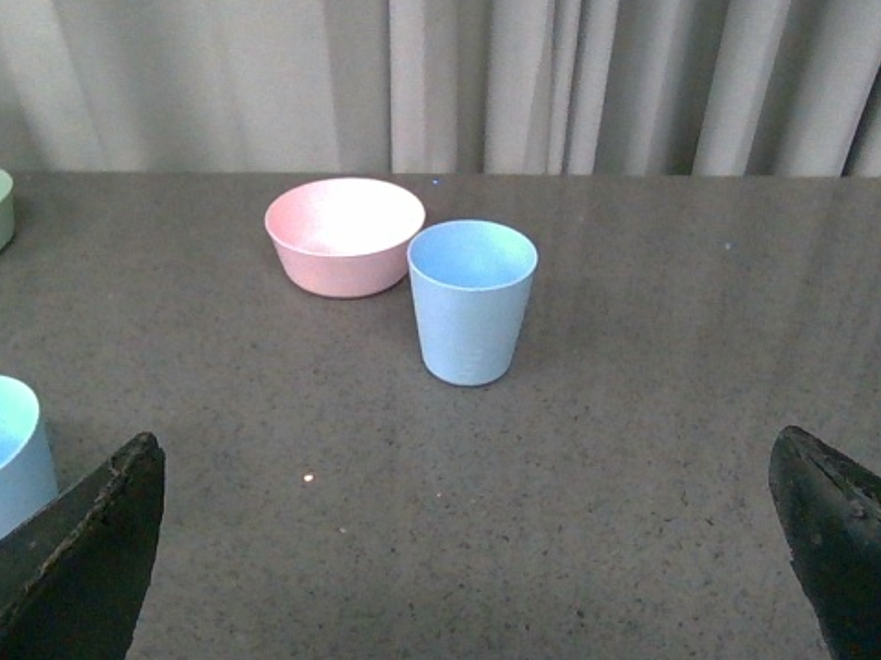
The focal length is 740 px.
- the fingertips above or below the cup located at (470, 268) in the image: below
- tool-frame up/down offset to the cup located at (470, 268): down: 16cm
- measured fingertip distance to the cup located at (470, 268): 38cm
